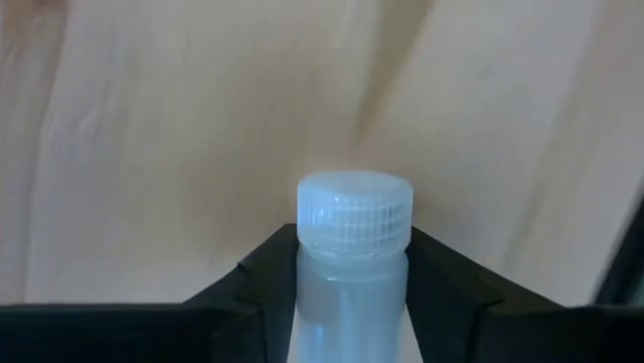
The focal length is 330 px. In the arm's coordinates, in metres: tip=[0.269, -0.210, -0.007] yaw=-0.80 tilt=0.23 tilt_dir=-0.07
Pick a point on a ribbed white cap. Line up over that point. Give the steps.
Ribbed white cap: at (354, 212)
Where the gripper would land: (354, 241)
Offset right in the picture ≈ -0.006 m
Offset up in the picture ≈ 0.017 m
Picture right, in the arm's axes = (cos(yaw), sin(yaw)) = (cos(-0.80), sin(-0.80)) = (0.697, -0.717)
Picture up, in the arm's axes = (-sin(yaw), cos(yaw)) = (0.717, 0.697)
Move = offset right × picture right + offset up × picture up = -0.006 × (0.697, -0.717) + 0.017 × (0.717, 0.697) = (0.008, 0.016) m
Goal = tip + move = (0.269, -0.210) + (0.008, 0.016) = (0.277, -0.194) m
Distance to move = √(0.008² + 0.016²) = 0.018 m
Lined up before the move (within 0.02 m)? 0.018 < 0.02, so yes
